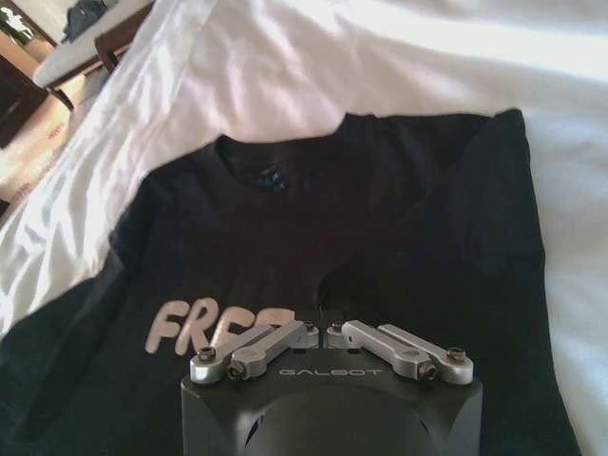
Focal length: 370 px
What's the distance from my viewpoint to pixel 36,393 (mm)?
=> 349 mm
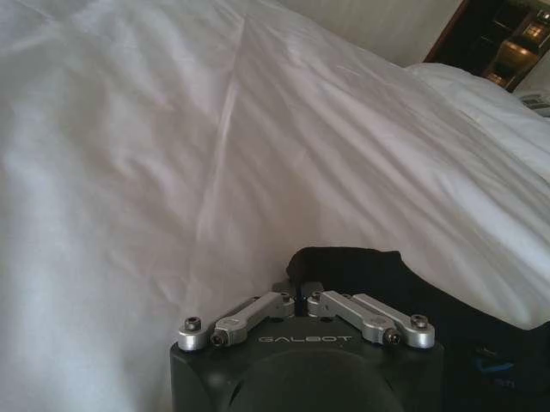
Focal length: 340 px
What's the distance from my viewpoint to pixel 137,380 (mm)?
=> 145 mm
